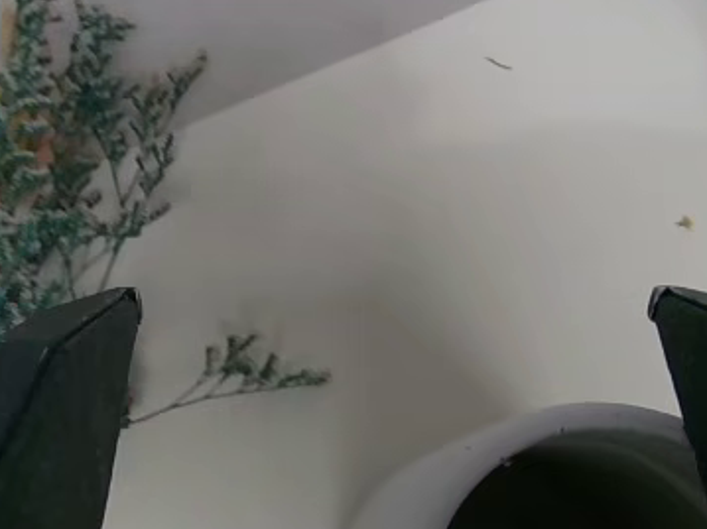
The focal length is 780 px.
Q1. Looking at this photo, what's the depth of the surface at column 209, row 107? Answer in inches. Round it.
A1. 10 in, roughly.

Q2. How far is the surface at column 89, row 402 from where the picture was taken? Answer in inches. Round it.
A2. Maybe 3 in.

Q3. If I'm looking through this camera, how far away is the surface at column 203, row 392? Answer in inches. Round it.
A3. Depth: 9 in.

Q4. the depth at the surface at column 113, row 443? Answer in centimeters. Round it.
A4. Close to 9 cm.

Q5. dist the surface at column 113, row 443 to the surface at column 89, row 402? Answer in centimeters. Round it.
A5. approx 1 cm

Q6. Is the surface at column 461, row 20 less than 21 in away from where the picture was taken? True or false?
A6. true

